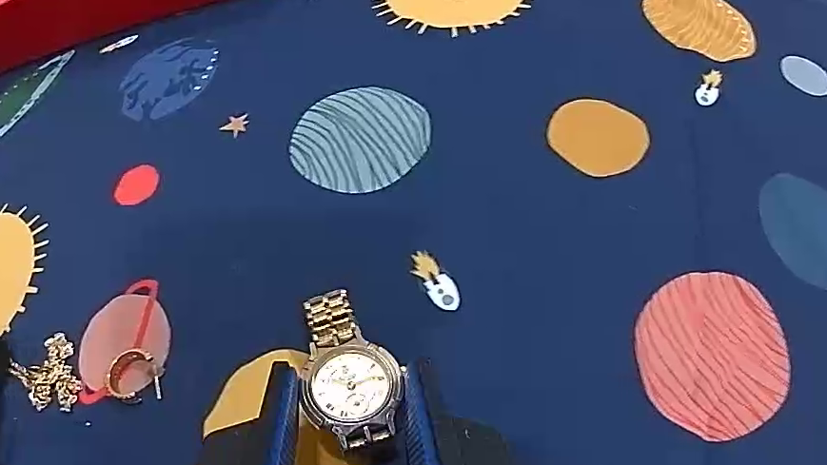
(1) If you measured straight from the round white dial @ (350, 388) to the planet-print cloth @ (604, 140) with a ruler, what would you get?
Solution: 11.9 cm
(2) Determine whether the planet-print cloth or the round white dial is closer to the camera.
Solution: the round white dial
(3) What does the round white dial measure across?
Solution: 1.6 cm
